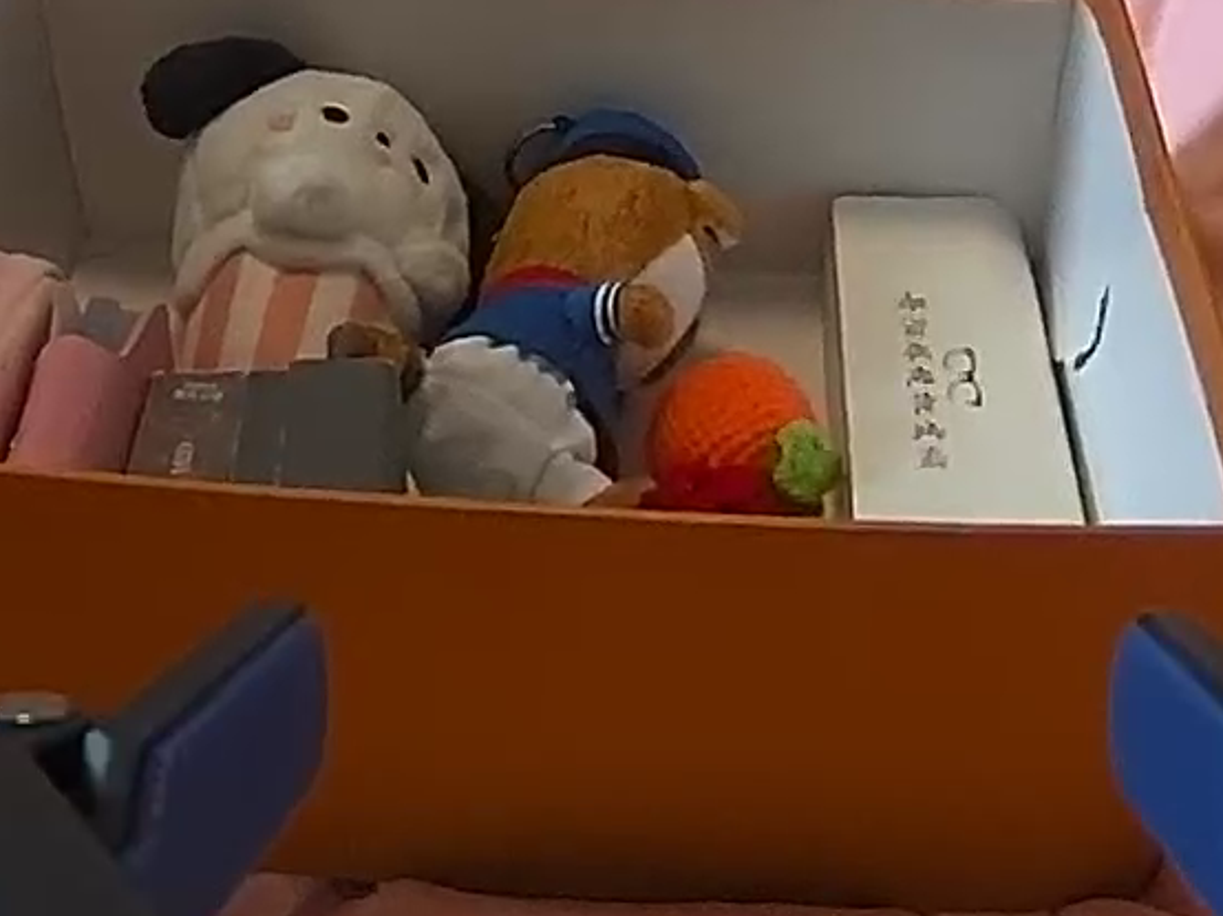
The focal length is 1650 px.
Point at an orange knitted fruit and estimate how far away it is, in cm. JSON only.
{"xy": [745, 440], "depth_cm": 38.8}
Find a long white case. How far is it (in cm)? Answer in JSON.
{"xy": [948, 391], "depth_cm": 40.7}
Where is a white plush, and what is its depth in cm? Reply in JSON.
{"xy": [314, 193], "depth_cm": 40.1}
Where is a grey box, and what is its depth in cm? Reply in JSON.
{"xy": [281, 429], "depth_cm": 32.6}
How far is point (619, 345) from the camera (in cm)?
40.6
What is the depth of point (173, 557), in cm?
26.1
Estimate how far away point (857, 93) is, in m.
0.458
